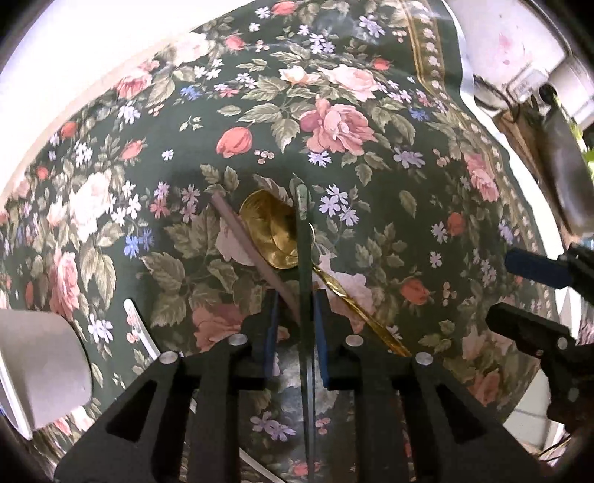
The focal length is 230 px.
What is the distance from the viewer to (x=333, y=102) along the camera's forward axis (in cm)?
16.6

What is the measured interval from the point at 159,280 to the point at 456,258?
20.2cm

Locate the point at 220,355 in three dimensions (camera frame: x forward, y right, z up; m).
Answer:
(0.068, -0.027, -0.040)

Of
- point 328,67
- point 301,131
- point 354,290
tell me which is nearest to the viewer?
point 354,290

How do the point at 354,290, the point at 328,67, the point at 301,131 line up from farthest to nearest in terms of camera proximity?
the point at 328,67, the point at 301,131, the point at 354,290

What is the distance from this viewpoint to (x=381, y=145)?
0.507ft

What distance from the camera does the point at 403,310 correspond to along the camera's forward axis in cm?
12.8

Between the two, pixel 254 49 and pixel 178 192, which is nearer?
pixel 178 192

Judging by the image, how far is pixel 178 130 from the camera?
0.479 ft

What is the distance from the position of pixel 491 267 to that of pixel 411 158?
0.393 feet

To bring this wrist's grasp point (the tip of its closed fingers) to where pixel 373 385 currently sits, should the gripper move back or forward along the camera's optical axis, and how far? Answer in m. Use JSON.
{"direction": "back", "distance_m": 0.075}

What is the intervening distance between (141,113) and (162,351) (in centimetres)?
19.6

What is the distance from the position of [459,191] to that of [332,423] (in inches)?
7.92

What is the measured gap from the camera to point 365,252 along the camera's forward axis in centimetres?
13.3

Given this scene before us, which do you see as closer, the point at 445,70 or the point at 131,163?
the point at 131,163

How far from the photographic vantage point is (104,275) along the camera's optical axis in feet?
0.384

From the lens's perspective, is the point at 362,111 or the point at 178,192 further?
the point at 362,111

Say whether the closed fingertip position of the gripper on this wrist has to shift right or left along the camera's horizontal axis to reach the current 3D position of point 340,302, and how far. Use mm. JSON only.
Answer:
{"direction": "right", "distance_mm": 26}

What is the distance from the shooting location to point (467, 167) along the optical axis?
16.6 cm

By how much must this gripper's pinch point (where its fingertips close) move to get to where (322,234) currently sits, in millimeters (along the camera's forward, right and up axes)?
(5, 15, 38)

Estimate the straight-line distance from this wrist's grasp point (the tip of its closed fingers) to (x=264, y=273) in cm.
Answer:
2.5

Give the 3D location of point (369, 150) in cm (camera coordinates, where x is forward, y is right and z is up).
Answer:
(15.2, 5.2, 6.5)

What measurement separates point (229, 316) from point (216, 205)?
6.8 centimetres

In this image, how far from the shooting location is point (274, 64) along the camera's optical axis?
173 mm

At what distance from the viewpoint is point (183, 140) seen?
14.5 cm

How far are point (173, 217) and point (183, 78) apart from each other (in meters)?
0.144

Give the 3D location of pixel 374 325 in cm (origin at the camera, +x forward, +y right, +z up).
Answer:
(12.8, 4.7, -5.2)
